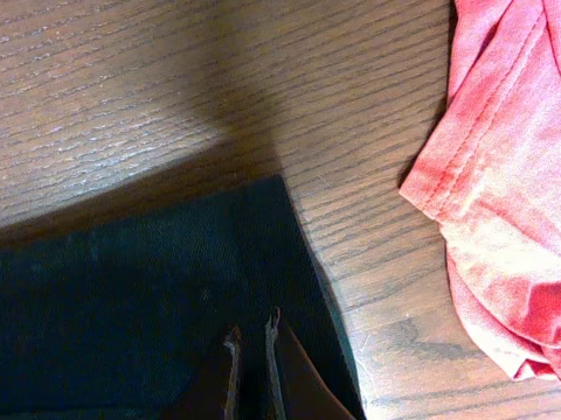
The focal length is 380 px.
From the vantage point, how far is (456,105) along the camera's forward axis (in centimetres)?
15.7

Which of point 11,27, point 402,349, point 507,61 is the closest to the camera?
point 11,27

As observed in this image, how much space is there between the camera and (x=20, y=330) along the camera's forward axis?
0.15 meters

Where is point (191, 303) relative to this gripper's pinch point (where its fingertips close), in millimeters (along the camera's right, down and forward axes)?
(-31, 6, 66)

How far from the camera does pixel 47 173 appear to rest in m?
0.14

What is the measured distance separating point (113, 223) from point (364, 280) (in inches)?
4.50

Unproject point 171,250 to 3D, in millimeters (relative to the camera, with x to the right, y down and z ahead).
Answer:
(-46, 17, 155)

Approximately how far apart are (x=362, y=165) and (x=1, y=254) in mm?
155

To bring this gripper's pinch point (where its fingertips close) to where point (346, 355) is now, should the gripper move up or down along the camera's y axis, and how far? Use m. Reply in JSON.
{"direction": "down", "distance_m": 0.038}

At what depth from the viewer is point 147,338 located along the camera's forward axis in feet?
0.53

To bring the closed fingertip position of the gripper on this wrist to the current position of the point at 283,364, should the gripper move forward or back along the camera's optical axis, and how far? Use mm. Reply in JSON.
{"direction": "back", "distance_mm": 24}

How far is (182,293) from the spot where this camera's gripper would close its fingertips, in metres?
0.07

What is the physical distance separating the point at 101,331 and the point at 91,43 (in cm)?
11.7

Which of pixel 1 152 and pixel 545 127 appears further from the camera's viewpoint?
pixel 545 127

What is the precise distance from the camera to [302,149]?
156mm

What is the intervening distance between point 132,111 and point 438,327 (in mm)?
175

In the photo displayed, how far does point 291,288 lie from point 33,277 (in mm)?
109

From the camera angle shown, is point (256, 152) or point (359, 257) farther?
point (359, 257)

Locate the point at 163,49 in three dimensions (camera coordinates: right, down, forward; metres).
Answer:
(-0.044, -0.059, 0.136)

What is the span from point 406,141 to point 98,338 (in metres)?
0.16

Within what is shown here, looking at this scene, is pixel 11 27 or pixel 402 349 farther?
pixel 402 349

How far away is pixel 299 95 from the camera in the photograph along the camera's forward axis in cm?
15.0

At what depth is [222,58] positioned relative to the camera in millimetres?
141

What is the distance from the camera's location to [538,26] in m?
0.15

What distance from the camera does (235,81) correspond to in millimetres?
144

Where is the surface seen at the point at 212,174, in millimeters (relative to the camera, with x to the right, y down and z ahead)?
(-28, -15, 153)

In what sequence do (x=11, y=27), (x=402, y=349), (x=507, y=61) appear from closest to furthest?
(x=11, y=27)
(x=507, y=61)
(x=402, y=349)
